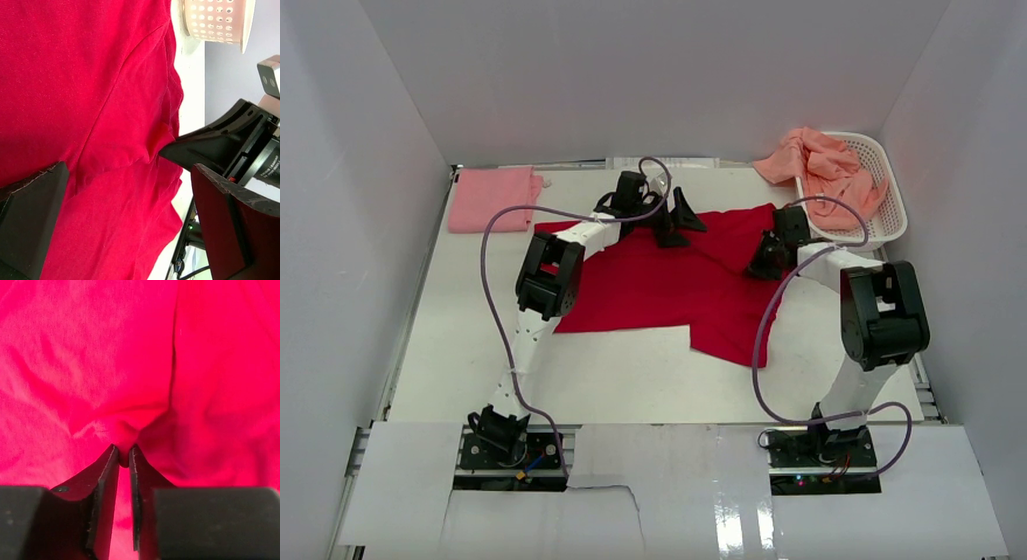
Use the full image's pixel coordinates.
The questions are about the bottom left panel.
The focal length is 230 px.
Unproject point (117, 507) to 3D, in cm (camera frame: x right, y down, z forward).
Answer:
(-1.9, 7.3, 18.8)

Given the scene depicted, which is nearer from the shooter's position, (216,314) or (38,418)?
(216,314)

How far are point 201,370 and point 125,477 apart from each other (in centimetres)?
9.5

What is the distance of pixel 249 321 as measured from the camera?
106 mm

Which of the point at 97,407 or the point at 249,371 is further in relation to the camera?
the point at 97,407

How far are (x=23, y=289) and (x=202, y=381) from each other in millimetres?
125

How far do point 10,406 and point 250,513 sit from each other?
8.27 inches

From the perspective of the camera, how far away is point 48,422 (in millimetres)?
182

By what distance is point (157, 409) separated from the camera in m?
0.136

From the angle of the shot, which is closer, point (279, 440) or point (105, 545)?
point (105, 545)

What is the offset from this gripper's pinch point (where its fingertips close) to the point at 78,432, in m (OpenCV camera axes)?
(-0.032, -0.010, 0.010)

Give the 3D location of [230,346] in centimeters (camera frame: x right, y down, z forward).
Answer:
(4.4, -3.6, 11.3)

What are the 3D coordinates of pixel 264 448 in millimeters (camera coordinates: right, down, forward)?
(66, 15, 122)

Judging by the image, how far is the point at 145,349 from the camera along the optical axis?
12.7 centimetres

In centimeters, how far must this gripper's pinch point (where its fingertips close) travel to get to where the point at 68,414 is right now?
4.7

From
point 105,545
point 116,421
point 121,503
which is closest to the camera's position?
point 105,545

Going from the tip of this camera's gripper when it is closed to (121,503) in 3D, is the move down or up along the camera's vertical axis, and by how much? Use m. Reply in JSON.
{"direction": "down", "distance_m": 0.049}

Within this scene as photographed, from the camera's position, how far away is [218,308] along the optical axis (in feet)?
0.356

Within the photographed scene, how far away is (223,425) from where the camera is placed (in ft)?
0.417

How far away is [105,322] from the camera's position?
0.431 feet

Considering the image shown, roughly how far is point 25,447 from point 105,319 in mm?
141

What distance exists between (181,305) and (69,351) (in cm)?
7.7

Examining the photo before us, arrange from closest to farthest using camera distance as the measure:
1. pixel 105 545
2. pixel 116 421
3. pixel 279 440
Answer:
pixel 105 545 < pixel 279 440 < pixel 116 421

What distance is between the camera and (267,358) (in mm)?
109

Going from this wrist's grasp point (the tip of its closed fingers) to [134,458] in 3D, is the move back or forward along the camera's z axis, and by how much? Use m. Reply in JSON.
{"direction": "back", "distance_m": 0.035}

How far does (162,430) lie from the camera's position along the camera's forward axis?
14.1cm

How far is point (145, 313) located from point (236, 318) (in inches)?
1.75
